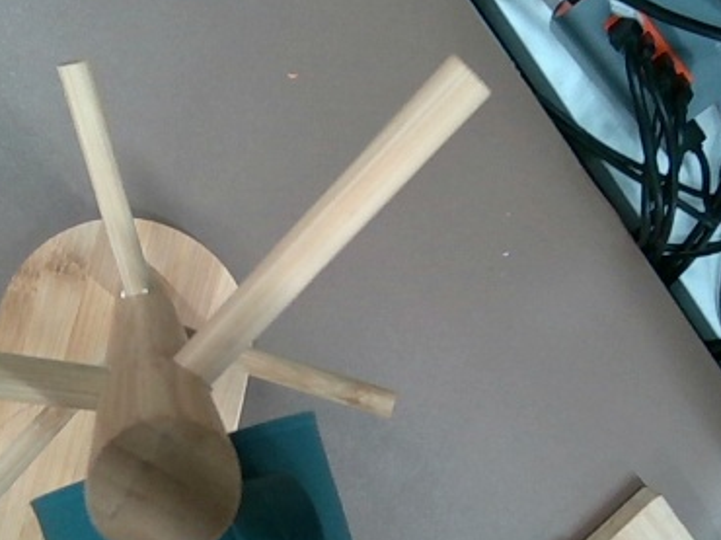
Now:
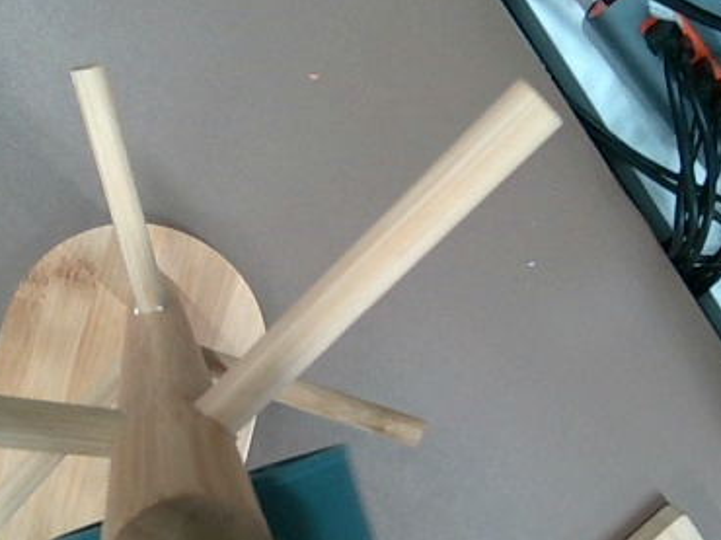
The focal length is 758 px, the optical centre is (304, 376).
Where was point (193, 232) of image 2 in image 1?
[179, 226]
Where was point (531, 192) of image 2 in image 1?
[503, 184]
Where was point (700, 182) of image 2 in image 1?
[663, 171]
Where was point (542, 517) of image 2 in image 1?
[523, 500]
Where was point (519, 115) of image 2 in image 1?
[452, 85]
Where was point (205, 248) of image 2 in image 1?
[190, 241]
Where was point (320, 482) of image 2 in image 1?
[292, 440]
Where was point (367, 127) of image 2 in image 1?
[344, 124]
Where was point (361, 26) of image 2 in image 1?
[337, 27]
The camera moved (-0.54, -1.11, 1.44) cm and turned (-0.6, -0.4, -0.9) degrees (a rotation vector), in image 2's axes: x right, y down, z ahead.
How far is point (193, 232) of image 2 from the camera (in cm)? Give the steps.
Match in image 1: (179, 226)
Lens distortion: small
Without the rotation = (179, 226) rotated by (0.6, 0.4, 0.9) degrees = (187, 216)
Disparity in y = 216 - 232 = -16 px
Pixels from centre = 216 - 376 = -160 px
Depth = (focal length × move down - pixels from centre × move ahead) / disparity = (758 × (-1.11) - (-160) × 1.44) / (-16) = (-841.38 - (-230.4)) / (-16) = -610.98 / (-16) = 38.2 cm
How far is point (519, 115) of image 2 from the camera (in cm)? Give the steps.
Match in image 1: (452, 85)
Lens distortion: small
Without the rotation = (452, 85) rotated by (0.6, 0.4, 0.9) degrees = (463, 78)
Disparity in x = 463 - 519 = -56 px
Pixels from centre = 463 - 304 = 159 px
Depth = (focal length × move right - pixels from centre × move ahead) / disparity = (758 × (-0.54) - 159 × 1.44) / (-56) = (-409.32 - 228.96) / (-56) = -638.28 / (-56) = 11.4 cm
